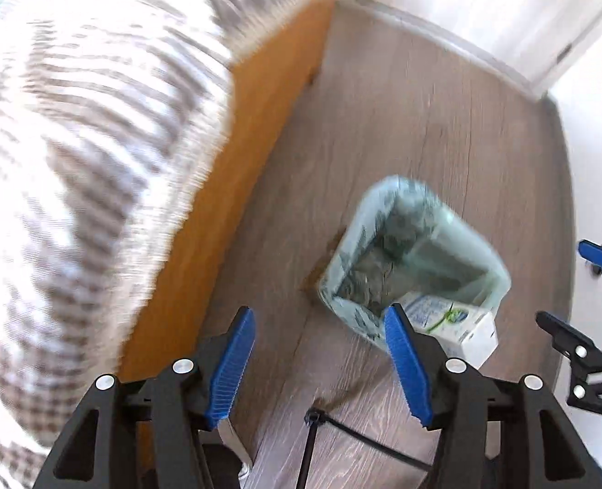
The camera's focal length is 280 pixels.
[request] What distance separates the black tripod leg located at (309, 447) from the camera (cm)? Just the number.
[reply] 43.4
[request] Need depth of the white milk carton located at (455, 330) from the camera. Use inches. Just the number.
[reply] 13.4
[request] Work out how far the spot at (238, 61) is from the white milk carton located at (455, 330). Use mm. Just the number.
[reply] 408
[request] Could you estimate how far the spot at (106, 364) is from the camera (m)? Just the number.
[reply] 0.150
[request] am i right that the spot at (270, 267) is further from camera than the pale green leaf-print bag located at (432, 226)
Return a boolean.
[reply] True
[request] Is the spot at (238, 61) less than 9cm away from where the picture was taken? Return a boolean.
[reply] False
